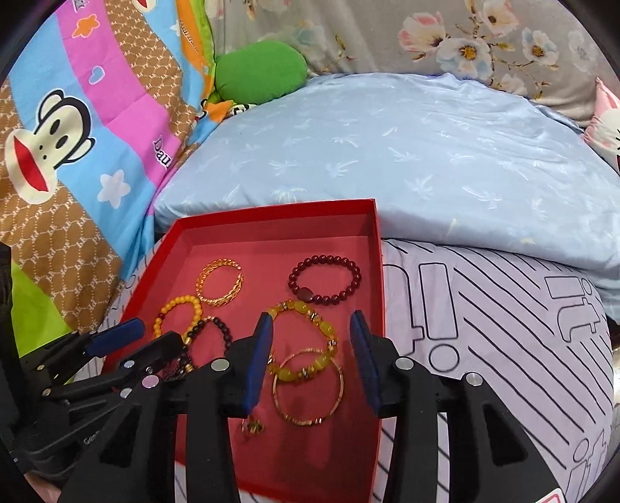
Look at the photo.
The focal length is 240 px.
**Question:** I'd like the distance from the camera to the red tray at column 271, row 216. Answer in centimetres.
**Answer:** 24.8 cm

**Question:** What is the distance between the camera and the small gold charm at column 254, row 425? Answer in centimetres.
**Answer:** 14.5 cm

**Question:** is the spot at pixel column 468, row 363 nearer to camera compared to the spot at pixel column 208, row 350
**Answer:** yes

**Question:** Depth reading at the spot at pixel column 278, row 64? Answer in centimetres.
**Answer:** 62.7 cm

